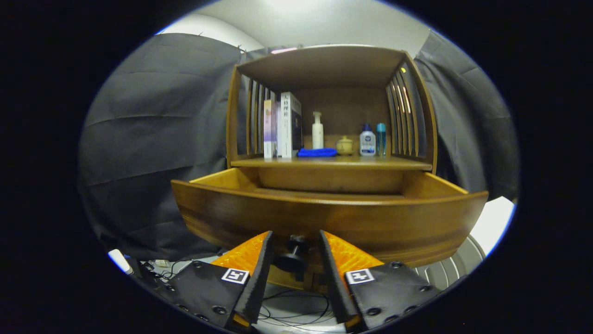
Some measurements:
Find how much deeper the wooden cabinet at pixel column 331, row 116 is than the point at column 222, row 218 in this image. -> The difference in camera distance, the wooden cabinet at pixel column 331, row 116 minus the point at column 222, row 218, is 43.8 centimetres.
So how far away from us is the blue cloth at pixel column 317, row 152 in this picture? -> The picture puts the blue cloth at pixel column 317, row 152 at a depth of 52.2 centimetres.
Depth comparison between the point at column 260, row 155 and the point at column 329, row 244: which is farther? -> For the point at column 260, row 155 versus the point at column 329, row 244, the deeper object is the point at column 260, row 155.
